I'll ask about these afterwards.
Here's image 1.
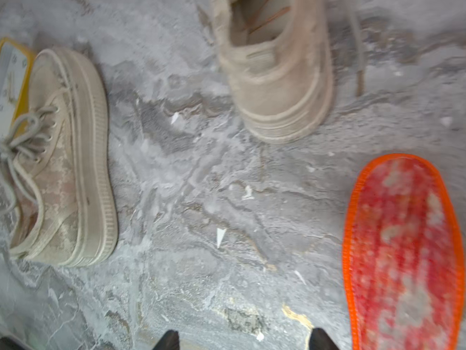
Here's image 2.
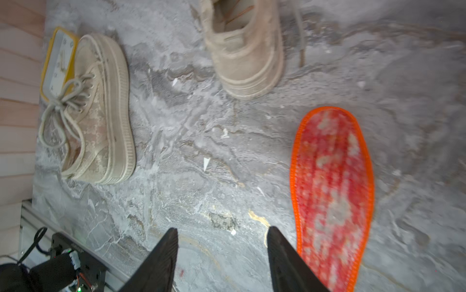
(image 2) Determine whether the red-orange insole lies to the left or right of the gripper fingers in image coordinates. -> Right.
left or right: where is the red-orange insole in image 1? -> Right.
